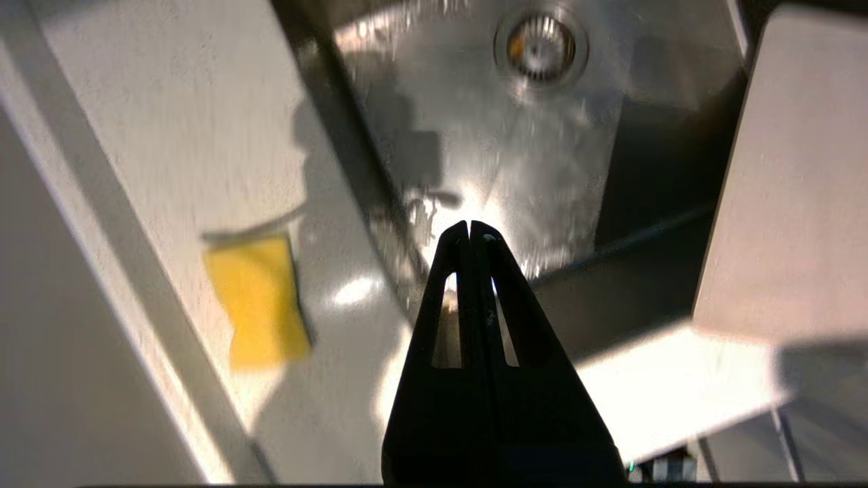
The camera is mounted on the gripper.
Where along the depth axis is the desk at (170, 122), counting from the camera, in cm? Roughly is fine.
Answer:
About 32 cm.
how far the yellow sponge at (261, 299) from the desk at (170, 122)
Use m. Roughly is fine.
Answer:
About 0.15 m.
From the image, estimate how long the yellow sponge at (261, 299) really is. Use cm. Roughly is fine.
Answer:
About 10 cm.
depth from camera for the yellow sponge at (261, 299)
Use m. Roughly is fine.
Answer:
About 0.33 m.
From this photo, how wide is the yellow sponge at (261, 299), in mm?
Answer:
About 57 mm.
